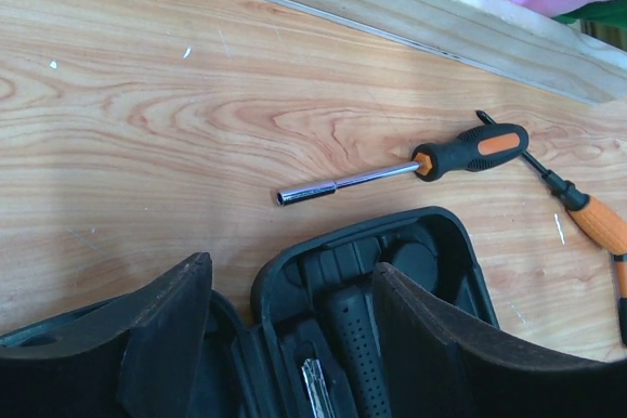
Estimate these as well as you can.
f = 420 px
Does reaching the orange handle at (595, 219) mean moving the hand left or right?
With respect to the fingers, the orange handle at (595, 219) is located on the right.
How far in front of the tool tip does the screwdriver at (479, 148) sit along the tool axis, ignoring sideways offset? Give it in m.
Ignoring sideways offset, the screwdriver at (479, 148) is ahead of the fingertips along the approach axis by 0.132 m.
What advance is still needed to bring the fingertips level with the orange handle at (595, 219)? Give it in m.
The gripper's remaining advance to be level with the orange handle at (595, 219) is 0.141 m.
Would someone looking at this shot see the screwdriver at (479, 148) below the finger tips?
No.
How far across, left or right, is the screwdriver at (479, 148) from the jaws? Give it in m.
Laterally, the screwdriver at (479, 148) lies away from the gripper tips by 0.120 m to the right.
